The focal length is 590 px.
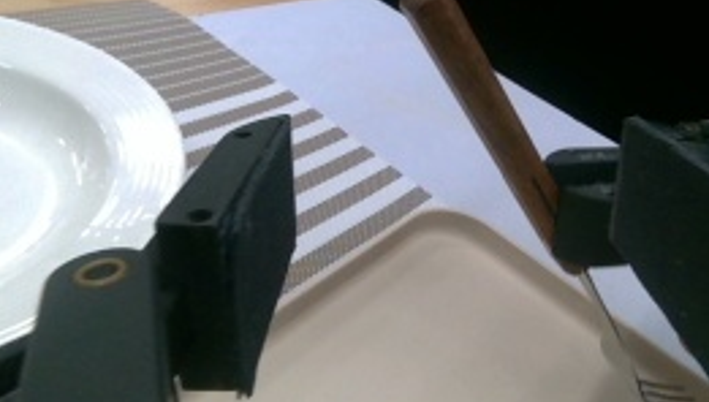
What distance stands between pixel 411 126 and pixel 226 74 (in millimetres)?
130

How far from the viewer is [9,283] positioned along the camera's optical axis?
219 mm

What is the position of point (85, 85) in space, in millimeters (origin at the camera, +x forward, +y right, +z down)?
(293, -131, -57)

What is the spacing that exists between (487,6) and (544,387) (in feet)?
3.17

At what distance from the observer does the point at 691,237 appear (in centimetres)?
8.2

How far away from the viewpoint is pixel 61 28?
15.33 inches

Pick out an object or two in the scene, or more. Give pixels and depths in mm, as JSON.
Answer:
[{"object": "fork", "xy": [482, 104], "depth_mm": 147}]

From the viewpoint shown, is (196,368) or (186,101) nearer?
(196,368)

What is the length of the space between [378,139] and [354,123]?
0.02 metres

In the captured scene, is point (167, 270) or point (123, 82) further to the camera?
point (123, 82)

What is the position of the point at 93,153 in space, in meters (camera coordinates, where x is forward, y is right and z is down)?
(0.274, -0.117, -0.022)

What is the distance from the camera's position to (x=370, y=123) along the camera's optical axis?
0.40 m

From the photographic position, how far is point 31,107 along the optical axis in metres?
0.29

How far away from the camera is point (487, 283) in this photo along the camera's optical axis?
0.30 meters

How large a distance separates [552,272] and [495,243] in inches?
1.32

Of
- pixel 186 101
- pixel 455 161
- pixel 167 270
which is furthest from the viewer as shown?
pixel 455 161

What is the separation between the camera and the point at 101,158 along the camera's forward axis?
0.883 ft

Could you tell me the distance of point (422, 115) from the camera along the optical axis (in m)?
0.42
